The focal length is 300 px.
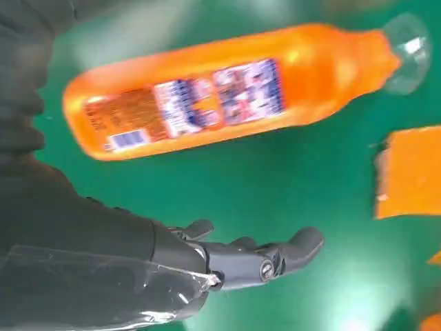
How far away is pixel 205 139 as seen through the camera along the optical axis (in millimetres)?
266

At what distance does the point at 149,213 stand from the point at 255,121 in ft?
0.712

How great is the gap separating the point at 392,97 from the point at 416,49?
0.177 ft

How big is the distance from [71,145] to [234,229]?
224 mm

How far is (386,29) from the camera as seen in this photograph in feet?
0.813

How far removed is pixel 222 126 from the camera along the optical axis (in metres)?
0.255

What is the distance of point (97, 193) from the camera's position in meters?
0.388

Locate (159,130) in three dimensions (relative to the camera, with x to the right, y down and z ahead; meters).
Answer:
(-0.050, -0.030, 0.257)

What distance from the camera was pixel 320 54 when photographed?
0.730 feet

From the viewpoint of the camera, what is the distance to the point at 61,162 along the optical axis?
1.200 feet

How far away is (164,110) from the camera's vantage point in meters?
0.247

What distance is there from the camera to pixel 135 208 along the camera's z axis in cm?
39.7

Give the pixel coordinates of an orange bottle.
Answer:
(231,90)

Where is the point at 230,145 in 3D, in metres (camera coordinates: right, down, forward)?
(0.012, -0.022, 0.337)
